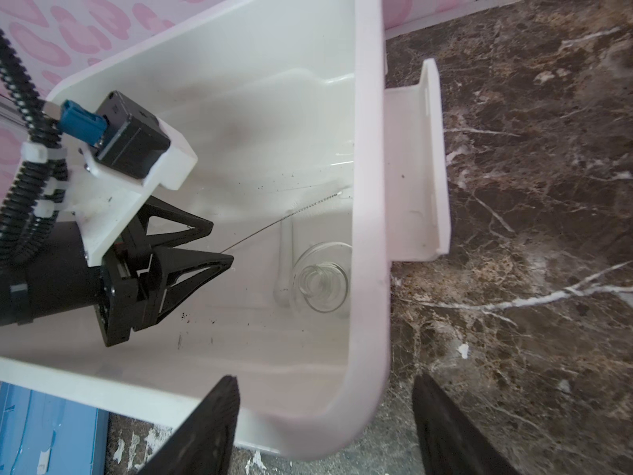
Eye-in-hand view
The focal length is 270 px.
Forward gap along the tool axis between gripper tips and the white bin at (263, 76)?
187 mm
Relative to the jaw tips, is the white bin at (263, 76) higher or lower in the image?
Higher
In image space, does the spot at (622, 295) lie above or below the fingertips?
Above
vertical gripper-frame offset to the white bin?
Up 100 mm
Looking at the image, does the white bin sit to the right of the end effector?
No
